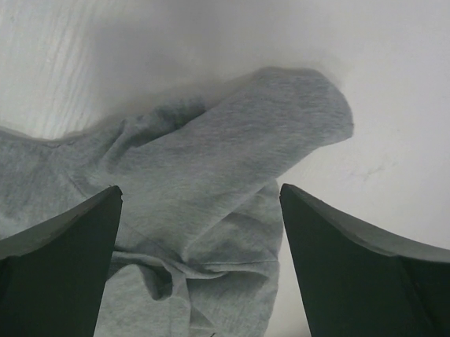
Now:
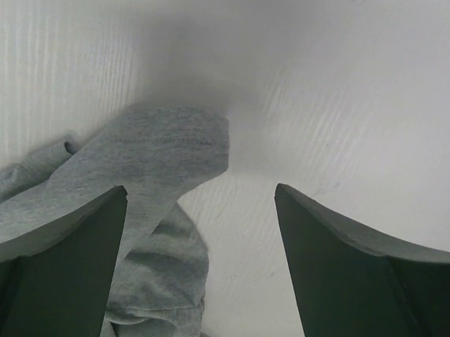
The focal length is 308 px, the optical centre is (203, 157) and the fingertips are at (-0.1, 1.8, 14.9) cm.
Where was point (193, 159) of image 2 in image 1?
[333, 124]
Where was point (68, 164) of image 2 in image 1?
[214, 115]
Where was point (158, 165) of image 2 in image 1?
[307, 125]
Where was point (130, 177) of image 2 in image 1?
[281, 132]
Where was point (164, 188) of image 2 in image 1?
[305, 146]
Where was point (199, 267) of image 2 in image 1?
[276, 227]
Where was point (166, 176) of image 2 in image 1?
[311, 135]
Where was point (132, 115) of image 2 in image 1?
[276, 78]
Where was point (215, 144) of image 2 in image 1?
[346, 114]
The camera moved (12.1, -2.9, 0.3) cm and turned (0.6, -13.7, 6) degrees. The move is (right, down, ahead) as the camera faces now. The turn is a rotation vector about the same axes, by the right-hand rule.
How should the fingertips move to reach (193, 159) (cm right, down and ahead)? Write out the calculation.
Same point in image 1: (333, 124)
Lens distortion: small
With the camera's turn undone = (333, 124) rotated by (-0.6, 13.7, -6) degrees = (426, 103)
Parallax in x = 426 − 193 = 233 px
Pixels from centre = 426 − 203 = 223 px
Depth = (focal length × move right − pixels from centre × move ahead) ÷ parallax = (308 × 12.1 − 223 × 0.3) ÷ 233 = (3726.8 − 66.9) ÷ 233 = 3659.9 ÷ 233 = 15.7 cm
Right of the camera = (x − centre x) × depth ÷ focal length = (193 − 203) × 15.7 ÷ 308 = -0.5 cm
Down from the camera = (y − centre y) × depth ÷ focal length = (159 − 157) × 15.7 ÷ 308 = 0.1 cm
Offset = (right, down, depth) − fingertips = (-0.5, 0.1, 15.7) − (-0.1, 1.8, 14.9) = (-0.4, -1.7, 0.8) cm
Is that point where the fingertips would close? no
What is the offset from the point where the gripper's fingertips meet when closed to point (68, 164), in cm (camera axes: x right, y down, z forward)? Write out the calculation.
Same point in image 1: (214, 115)
Lens distortion: small
With the camera's turn undone = (214, 115) rotated by (-0.6, 13.7, -6) degrees = (285, 112)
Parallax in x = 285 − 68 = 217 px
Pixels from centre = 285 − 203 = 82 px
Depth = (focal length × move right − pixels from centre × move ahead) ÷ parallax = (308 × 12.1 − 82 × 0.3) ÷ 217 = (3726.8 − 24.6) ÷ 217 = 3702.2 ÷ 217 = 17.1 cm
Right of the camera = (x − centre x) × depth ÷ focal length = (68 − 203) × 17.1 ÷ 308 = -7.5 cm
Down from the camera = (y − centre y) × depth ÷ focal length = (164 − 157) × 17.1 ÷ 308 = 0.4 cm
Offset = (right, down, depth) − fingertips = (-7.5, 0.4, 17.1) − (-0.1, 1.8, 14.9) = (-7.4, -1.4, 2.2) cm
Is that point where the fingertips would close? no
